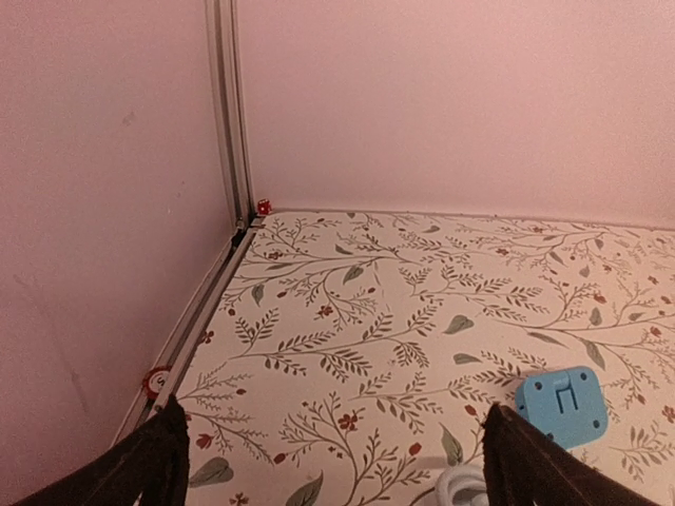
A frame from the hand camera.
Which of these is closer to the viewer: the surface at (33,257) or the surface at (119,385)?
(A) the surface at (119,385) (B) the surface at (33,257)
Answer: (B) the surface at (33,257)
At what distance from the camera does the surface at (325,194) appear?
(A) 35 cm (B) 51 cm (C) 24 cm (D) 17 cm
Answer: (B) 51 cm
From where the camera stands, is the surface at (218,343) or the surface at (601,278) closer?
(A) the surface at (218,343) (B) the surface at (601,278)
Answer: (A) the surface at (218,343)
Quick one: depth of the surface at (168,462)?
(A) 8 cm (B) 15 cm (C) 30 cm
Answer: (A) 8 cm
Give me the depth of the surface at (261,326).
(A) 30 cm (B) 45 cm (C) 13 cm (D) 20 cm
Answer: (A) 30 cm
